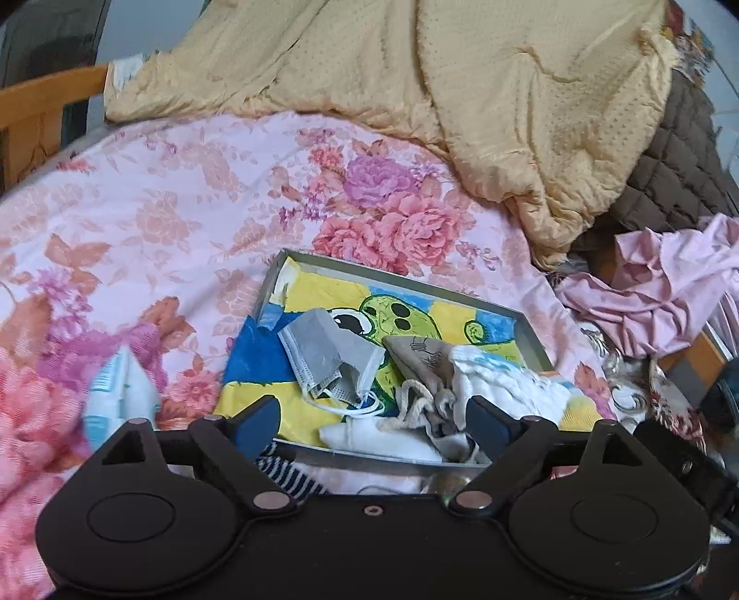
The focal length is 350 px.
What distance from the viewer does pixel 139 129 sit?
13.76 inches

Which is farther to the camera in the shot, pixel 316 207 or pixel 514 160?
pixel 514 160

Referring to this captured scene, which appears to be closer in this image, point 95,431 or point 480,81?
point 95,431

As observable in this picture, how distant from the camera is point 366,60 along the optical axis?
1.925 ft

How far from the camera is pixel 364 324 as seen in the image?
1.309 ft

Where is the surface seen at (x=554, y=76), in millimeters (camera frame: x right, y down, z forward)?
(481, -648, 658)

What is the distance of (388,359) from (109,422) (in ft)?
0.906

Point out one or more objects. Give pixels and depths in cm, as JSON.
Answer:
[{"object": "tray", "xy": [407, 284], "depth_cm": 45.1}, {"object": "grey mask", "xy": [330, 356], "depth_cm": 29.0}]

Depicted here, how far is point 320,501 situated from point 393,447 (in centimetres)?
20.5

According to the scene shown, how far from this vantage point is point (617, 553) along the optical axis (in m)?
0.037

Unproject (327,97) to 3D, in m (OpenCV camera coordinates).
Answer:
(-0.088, -0.417, 0.550)

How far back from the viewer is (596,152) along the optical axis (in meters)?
0.573

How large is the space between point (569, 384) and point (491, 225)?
397 mm

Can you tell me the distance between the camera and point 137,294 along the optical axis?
0.825 ft

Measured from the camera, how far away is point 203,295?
301 mm

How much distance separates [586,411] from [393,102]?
62.1cm

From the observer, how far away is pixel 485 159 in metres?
0.562

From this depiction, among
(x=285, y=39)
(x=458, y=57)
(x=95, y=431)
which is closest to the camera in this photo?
(x=95, y=431)
